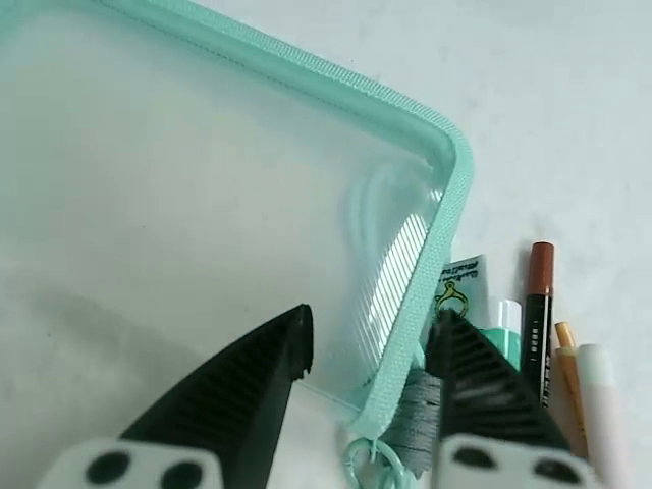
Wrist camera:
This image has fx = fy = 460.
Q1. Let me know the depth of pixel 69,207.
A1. Close to 170 mm.

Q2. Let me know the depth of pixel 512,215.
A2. Close to 207 mm.

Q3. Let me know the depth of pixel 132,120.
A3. Close to 185 mm.

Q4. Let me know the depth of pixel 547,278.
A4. Close to 189 mm.

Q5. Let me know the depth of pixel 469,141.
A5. Close to 215 mm.

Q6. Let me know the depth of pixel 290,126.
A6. Close to 199 mm.

